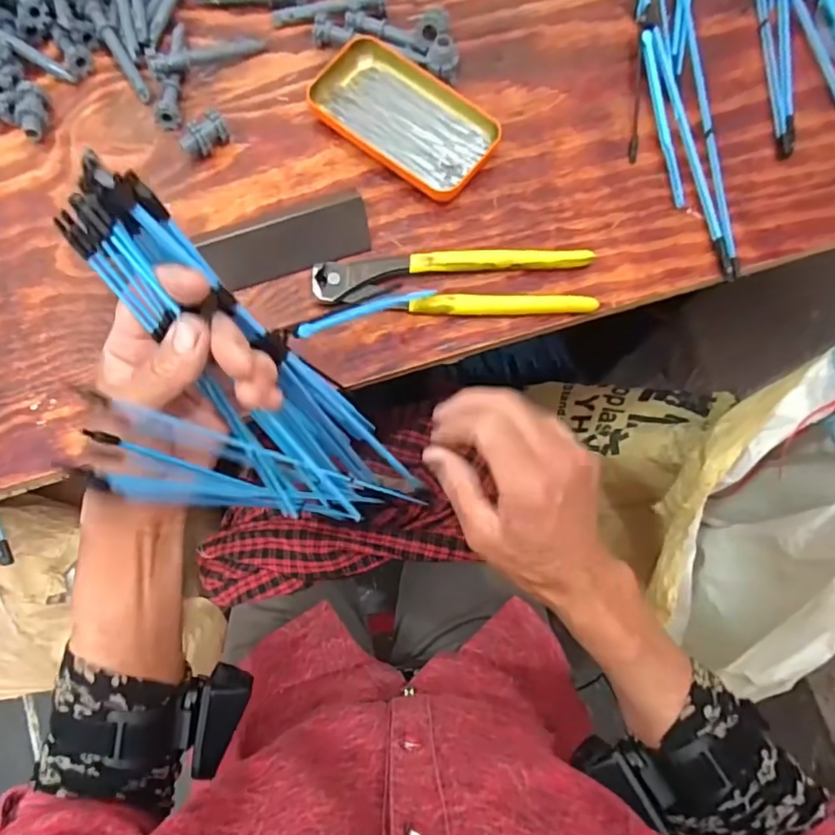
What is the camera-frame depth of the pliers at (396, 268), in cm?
41.0
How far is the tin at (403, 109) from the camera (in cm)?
43.6
